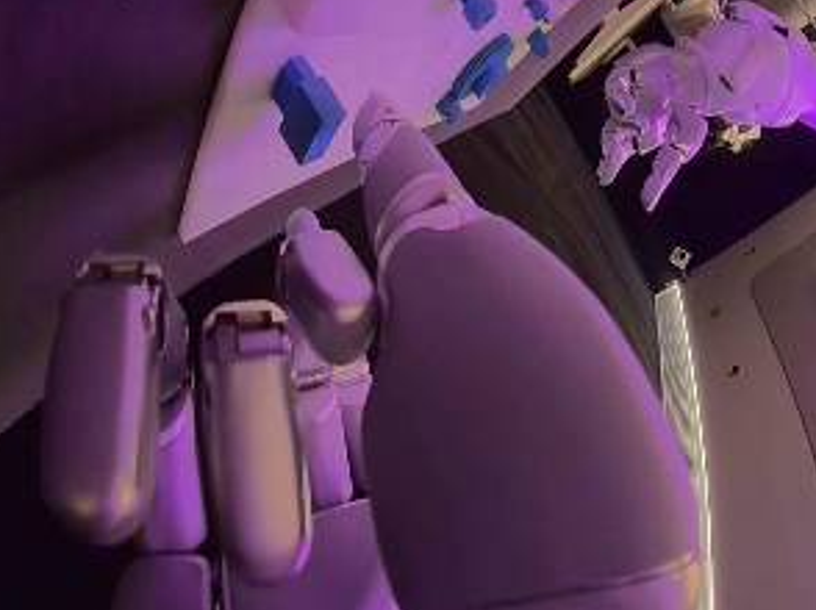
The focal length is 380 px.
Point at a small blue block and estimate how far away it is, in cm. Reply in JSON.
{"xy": [309, 109], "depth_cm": 11.5}
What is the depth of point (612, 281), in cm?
198.3
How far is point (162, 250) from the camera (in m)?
0.16
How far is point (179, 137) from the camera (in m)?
0.11
